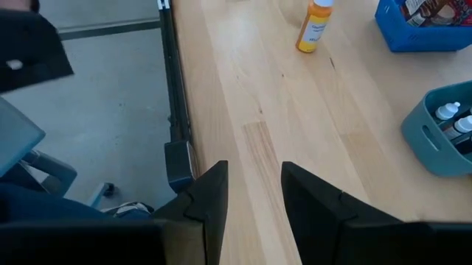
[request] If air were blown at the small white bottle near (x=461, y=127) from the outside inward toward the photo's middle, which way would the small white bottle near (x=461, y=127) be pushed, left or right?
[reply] left
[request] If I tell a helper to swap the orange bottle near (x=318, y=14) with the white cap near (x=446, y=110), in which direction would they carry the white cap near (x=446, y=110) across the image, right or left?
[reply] left
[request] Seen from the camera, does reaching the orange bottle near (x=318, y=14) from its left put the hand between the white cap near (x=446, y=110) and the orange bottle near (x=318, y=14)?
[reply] no
